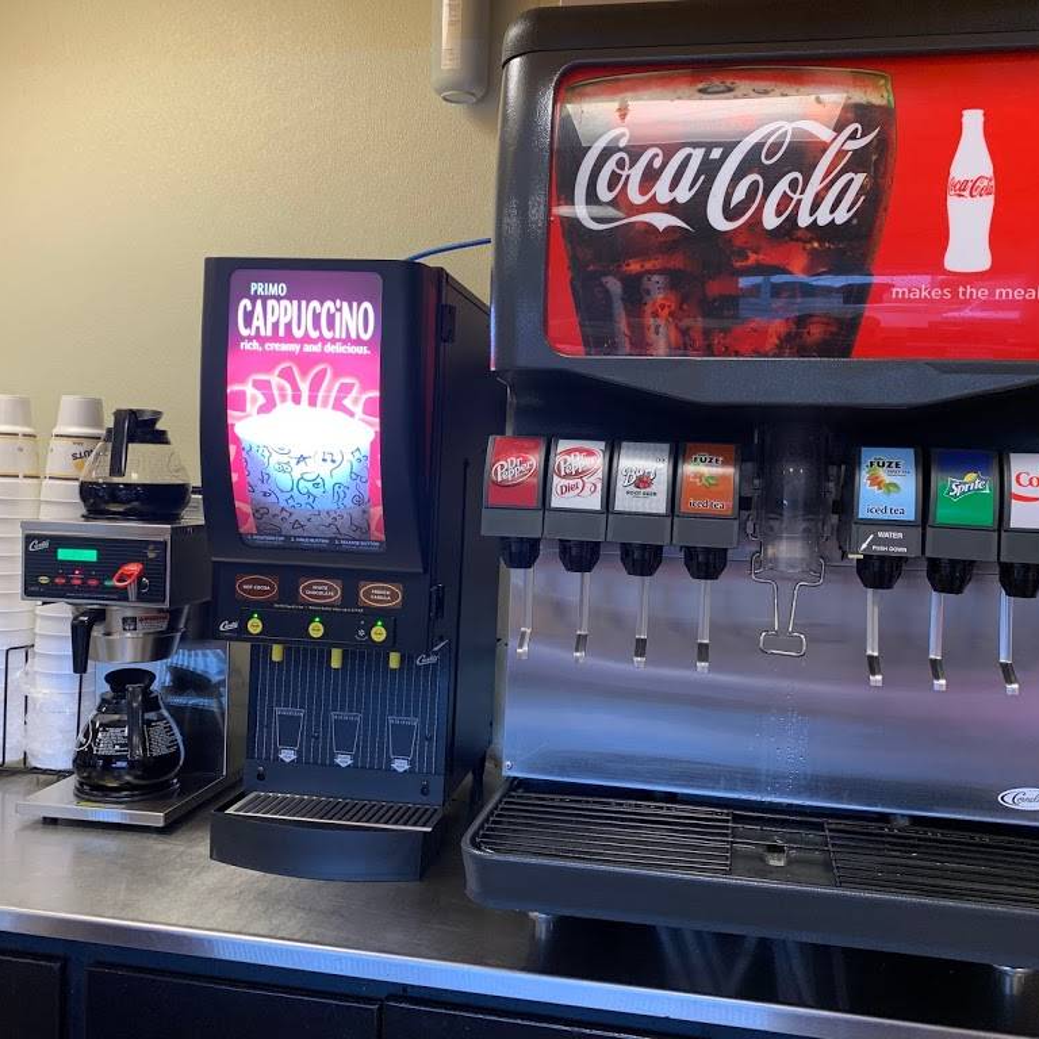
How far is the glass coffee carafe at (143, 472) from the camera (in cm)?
146.7
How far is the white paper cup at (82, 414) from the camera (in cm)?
163.5
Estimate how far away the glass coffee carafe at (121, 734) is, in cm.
148.8
